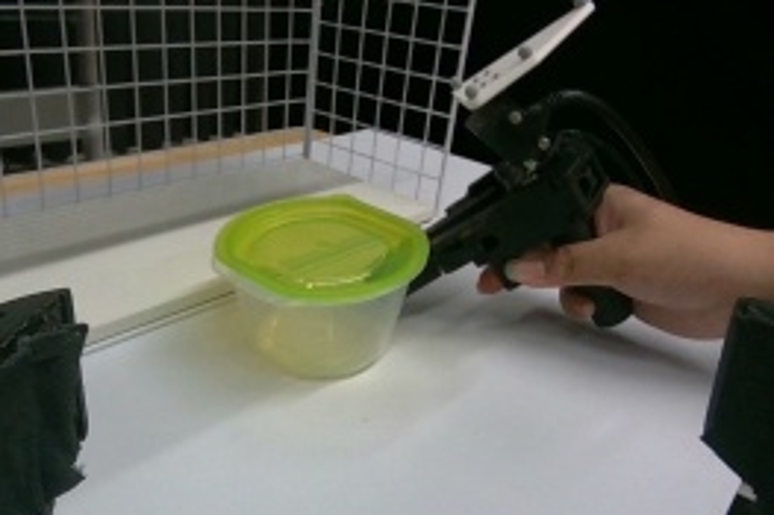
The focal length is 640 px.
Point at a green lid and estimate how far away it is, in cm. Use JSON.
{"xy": [325, 251], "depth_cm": 35.2}
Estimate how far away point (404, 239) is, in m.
0.338
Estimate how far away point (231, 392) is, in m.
0.313
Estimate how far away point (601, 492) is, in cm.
27.8
